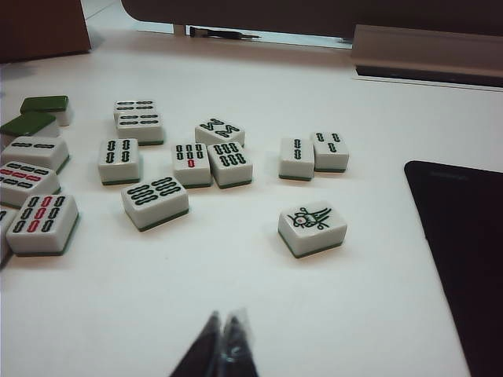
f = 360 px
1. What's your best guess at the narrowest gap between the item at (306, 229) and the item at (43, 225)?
154 millimetres
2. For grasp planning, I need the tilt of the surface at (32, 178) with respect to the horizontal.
1 degree
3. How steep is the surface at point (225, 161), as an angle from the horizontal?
1 degree
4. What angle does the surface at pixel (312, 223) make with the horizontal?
1 degree
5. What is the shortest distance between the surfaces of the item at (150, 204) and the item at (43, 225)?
33 millimetres
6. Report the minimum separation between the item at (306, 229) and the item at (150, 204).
76 millimetres
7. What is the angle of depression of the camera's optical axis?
38 degrees
